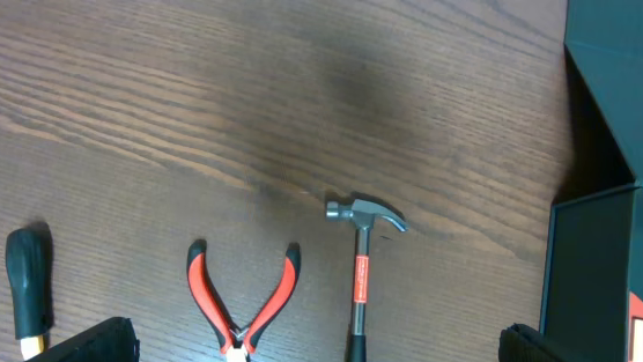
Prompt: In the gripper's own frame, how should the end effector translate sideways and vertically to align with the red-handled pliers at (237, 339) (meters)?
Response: Left 0.061 m, down 0.136 m.

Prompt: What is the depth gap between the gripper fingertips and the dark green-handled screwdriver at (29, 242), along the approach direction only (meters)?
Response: 0.155 m.

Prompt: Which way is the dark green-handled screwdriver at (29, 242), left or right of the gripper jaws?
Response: Left.

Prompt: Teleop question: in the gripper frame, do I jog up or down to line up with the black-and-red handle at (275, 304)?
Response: Down.

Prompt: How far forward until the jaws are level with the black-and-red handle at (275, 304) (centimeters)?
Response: 14.8 cm.

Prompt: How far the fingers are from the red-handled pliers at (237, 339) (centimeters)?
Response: 20.1 cm.

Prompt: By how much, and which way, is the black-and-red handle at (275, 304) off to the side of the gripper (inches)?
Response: Left 1.3 in.

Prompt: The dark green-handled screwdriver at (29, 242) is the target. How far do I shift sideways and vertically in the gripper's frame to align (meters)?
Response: Left 0.207 m, down 0.065 m.

